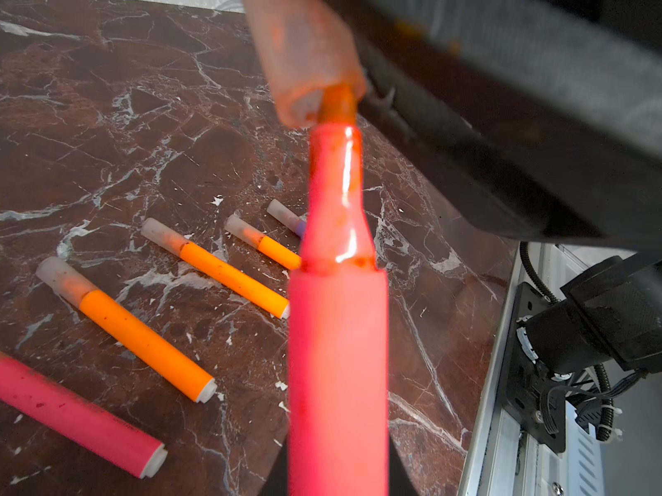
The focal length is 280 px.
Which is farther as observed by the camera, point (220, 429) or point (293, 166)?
point (293, 166)

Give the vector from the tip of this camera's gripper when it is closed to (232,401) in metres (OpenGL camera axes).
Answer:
(-0.068, -0.046, -0.095)

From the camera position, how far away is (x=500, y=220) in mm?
68

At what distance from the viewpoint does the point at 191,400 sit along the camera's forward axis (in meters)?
0.182

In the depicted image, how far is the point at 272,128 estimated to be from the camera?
15.49 inches

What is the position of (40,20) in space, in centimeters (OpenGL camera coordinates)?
(-34.3, 25.1, -33.9)

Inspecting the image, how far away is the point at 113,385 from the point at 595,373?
0.495m

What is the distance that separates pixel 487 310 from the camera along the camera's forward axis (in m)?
0.341

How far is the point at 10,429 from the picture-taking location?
0.149 m

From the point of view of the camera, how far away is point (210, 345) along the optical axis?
20.4 centimetres

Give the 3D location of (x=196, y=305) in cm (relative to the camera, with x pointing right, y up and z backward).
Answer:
(-10.2, -4.1, -21.7)

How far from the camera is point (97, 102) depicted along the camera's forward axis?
29.8 centimetres

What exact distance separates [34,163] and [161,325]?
0.563 feet

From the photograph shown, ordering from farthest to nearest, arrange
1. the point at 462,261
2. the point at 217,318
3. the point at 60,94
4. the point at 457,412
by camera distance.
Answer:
the point at 462,261 → the point at 60,94 → the point at 457,412 → the point at 217,318

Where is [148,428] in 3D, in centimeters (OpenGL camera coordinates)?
(-10.7, -9.9, -16.8)

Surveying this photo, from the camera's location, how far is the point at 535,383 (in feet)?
0.928

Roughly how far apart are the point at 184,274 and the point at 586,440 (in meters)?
0.415

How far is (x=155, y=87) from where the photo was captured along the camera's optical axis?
348 mm

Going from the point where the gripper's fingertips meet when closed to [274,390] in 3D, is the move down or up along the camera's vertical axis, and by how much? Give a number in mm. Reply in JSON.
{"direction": "down", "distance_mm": 45}

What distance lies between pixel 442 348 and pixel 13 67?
1.635ft

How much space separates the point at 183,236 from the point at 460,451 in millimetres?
281

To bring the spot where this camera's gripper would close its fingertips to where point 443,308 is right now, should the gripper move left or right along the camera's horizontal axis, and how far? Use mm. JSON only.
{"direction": "right", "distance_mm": 126}

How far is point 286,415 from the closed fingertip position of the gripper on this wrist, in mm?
122

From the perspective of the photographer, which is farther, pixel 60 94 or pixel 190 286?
pixel 60 94

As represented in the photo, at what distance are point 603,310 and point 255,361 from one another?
29.6 centimetres

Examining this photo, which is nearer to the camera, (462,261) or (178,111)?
(178,111)

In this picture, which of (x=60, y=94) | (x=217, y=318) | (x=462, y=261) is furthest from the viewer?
(x=462, y=261)
